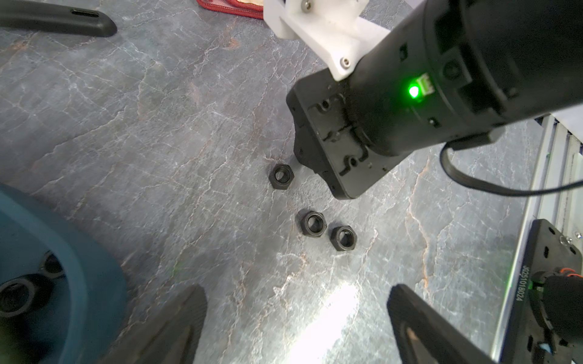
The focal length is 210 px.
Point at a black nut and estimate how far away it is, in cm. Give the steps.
Position in the image: (343, 238)
Opposite edges: (330, 239), (357, 237)
Apparent size = √((357 − 330)² + (239 − 237)²) = 27 px
True size ≈ 2.5 cm
Distance from the camera = focal length × true size / apparent size = 210 × 2.5 / 27 = 19.4 cm
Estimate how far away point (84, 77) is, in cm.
18.3
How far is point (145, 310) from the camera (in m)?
0.15
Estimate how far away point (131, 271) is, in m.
0.15
